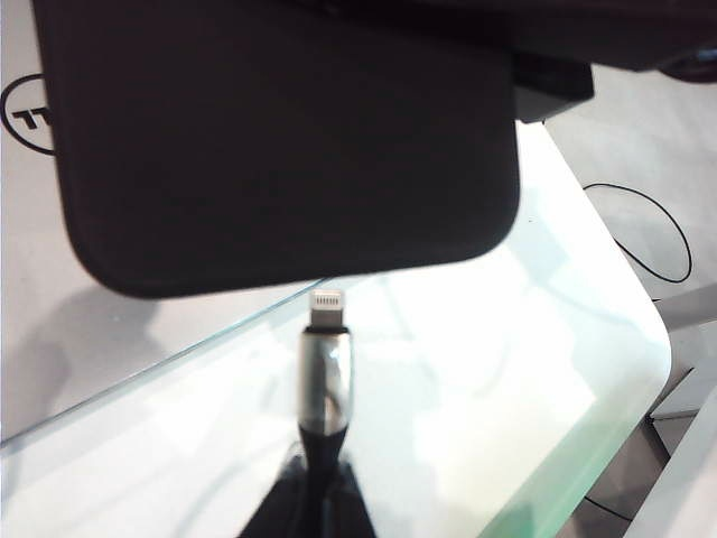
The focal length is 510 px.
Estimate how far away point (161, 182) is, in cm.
7.8
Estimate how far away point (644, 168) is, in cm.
184.4
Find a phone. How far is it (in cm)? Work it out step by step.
Location: (291, 147)
Opposite edges: (54, 149), (515, 149)
Size in pixels = 515 - 54 = 461 px
True size: about 7.6 cm
Depth = focal length * true size / size in pixels = 510 * 7.6 / 461 = 8.4 cm
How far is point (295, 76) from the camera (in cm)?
8.3
